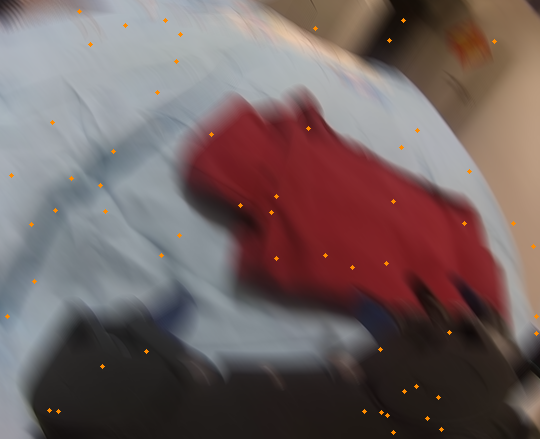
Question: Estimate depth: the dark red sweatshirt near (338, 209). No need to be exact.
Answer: 23 cm

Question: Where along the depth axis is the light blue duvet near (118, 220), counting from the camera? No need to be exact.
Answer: 15 cm

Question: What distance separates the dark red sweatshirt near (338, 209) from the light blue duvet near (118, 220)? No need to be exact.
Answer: 18 cm

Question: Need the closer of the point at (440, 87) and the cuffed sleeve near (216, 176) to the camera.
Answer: The cuffed sleeve near (216, 176)

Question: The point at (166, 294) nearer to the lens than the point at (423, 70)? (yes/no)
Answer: Yes

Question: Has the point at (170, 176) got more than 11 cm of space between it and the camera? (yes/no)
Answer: Yes

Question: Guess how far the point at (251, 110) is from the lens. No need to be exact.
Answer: 26 cm

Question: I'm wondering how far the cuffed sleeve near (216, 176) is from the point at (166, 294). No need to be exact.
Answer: 9 cm

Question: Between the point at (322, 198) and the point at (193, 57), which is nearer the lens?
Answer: The point at (322, 198)

